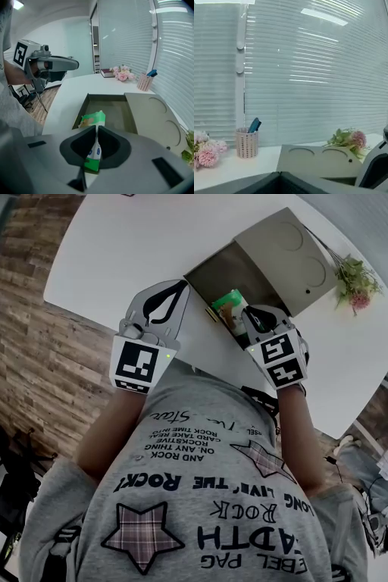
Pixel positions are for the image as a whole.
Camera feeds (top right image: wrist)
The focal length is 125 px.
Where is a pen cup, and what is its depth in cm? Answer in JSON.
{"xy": [247, 143], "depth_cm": 41.9}
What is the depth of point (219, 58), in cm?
44.6
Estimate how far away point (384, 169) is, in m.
0.171
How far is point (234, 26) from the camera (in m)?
0.441
